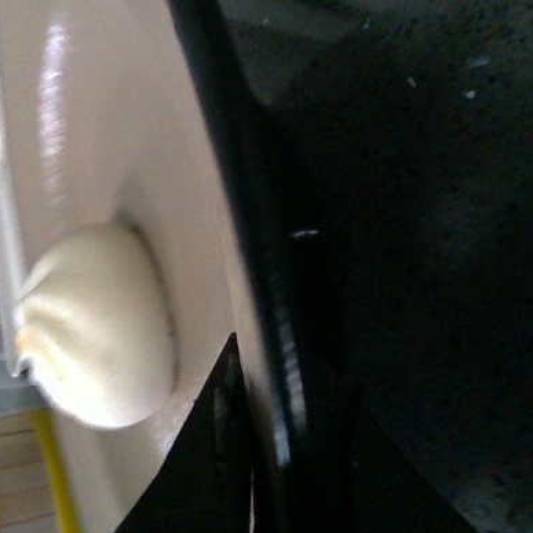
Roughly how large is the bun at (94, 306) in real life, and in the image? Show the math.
Physical span ≈ 6.0 cm
Opposite edges: (94, 226), (94, 427)
Span in the image = 427 - 226 = 201 px
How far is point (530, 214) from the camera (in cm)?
9.8
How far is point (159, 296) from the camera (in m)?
0.16
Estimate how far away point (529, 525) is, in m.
0.10
